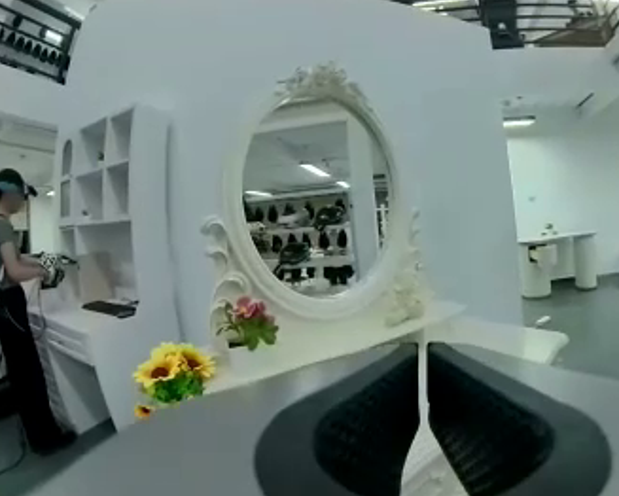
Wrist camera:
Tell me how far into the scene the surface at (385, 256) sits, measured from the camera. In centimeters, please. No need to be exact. 86
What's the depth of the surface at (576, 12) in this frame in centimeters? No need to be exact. 159
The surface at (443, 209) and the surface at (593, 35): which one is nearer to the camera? surface at (443, 209)
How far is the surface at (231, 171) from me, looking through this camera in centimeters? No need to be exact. 69
